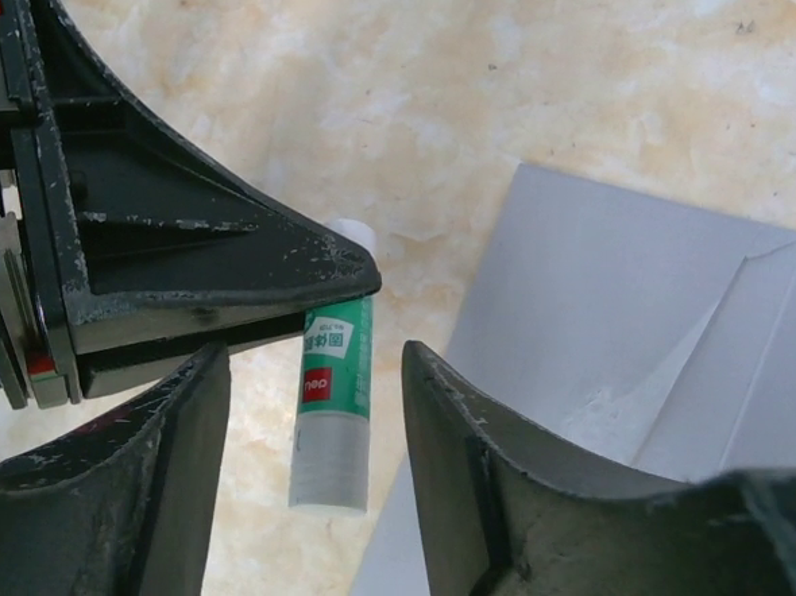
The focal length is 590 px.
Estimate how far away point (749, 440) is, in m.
0.21
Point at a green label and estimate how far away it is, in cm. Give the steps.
Pixel: (336, 332)
Edge pixels: (333, 410), (338, 305)
Span in the image = √((338 - 333)² + (410 - 305)²) = 105 px
True span ≈ 2.8 cm
Depth = focal length × true span / span in the image = 590 × 2.8 / 105 = 15.7 cm
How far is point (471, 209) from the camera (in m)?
0.27
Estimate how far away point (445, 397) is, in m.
0.10
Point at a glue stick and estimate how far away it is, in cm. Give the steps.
Pixel: (332, 421)
Edge pixels: (327, 514), (339, 306)
Span in the image = √((339 - 327)² + (514 - 306)²) = 208 px
True span ≈ 5.3 cm
Depth = focal length × true span / span in the image = 590 × 5.3 / 208 = 15.0 cm
